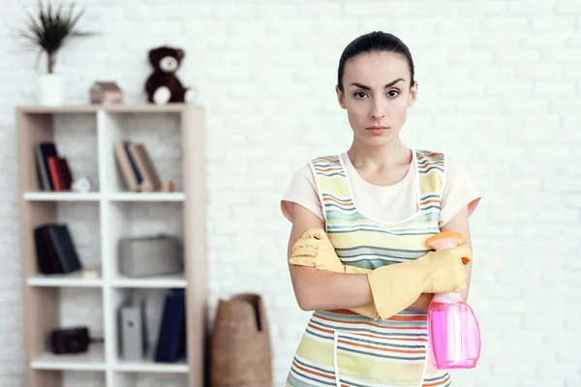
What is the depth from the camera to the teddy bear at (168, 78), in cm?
307.6
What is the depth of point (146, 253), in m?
3.06
